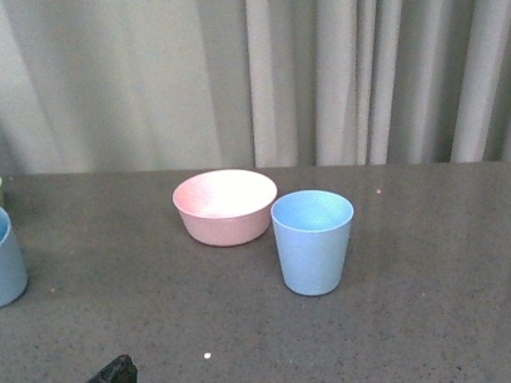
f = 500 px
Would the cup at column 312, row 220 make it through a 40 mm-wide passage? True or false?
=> false
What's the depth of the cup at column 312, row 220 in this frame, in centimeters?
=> Looks like 50 cm.
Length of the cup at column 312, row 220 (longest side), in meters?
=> Roughly 0.10 m at its longest.
